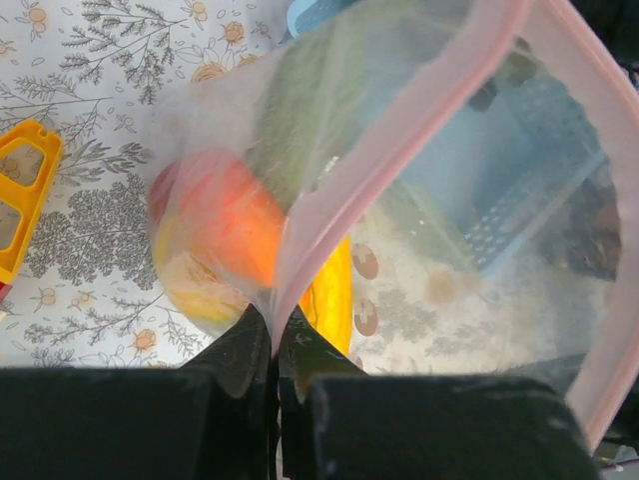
Input: Depth ordering question: point [231, 409] in front of point [33, 345] relative to the camera?
[A] No
[B] Yes
Output: [B] Yes
Input: Please verify whether the lens is less than 0.9 metres from point [109, 244].
[A] No
[B] Yes
Output: [B] Yes
Input: How much distance separates the camera from point [87, 282]?
[A] 0.37 metres
[B] 0.64 metres
Output: [A] 0.37 metres
